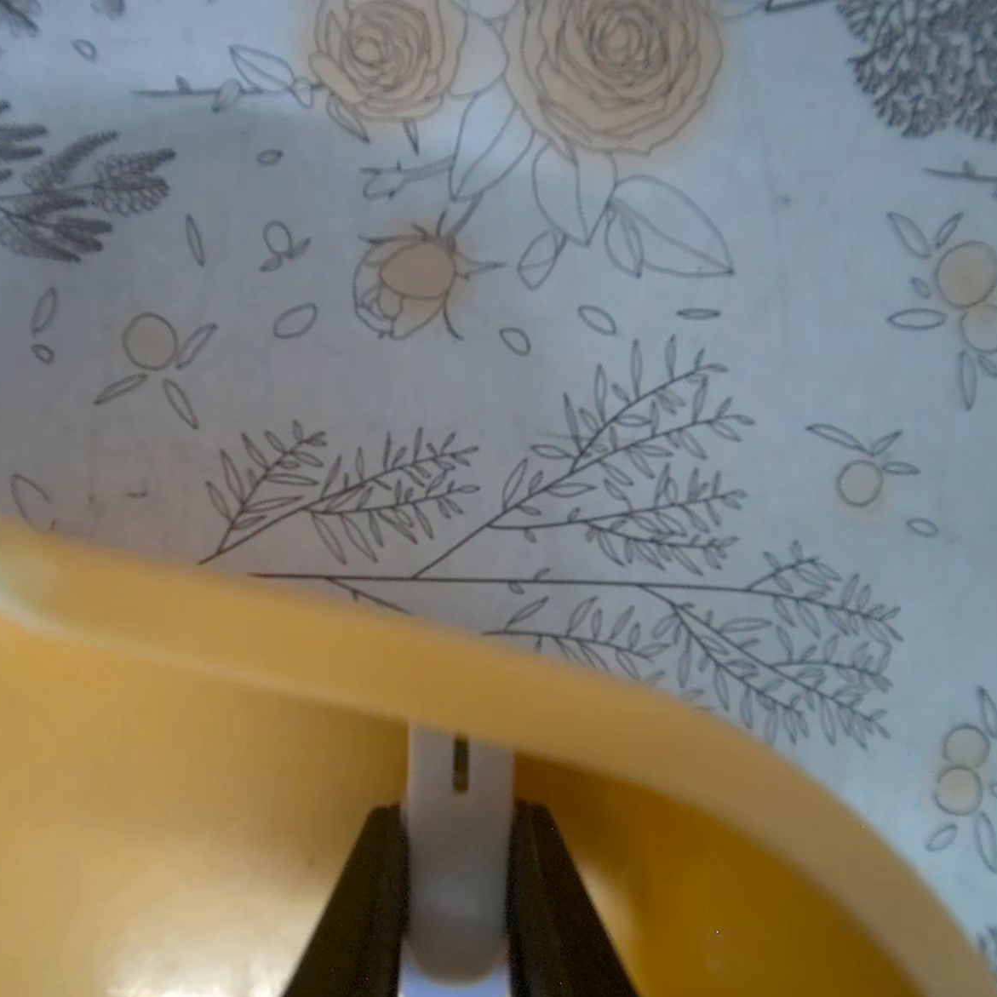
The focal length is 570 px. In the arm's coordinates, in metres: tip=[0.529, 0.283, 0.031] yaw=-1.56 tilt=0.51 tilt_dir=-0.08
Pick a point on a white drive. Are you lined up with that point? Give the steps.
White drive: pixel (457, 770)
Where the gripper would land: (460, 837)
Offset right in the image ≈ -0.001 m
Offset up in the image ≈ 0.014 m
Image right, in the arm's axes = (cos(yaw), sin(yaw)) = (cos(-1.56), sin(-1.56)) = (0.011, -1.000)
Image up, in the arm's axes = (-sin(yaw), cos(yaw)) = (1.000, 0.011)
Move = offset right · image right + offset up · image up = -0.001 · (0.011, -1.000) + 0.014 · (1.000, 0.011) = (0.014, 0.001) m
New position = tip + move = (0.529, 0.283) + (0.014, 0.001) = (0.543, 0.284) m
Distance to move = √(0.014² + 0.001²) = 0.014 m
Lined up (within 0.02 m)? 0.014 < 0.02, so yes
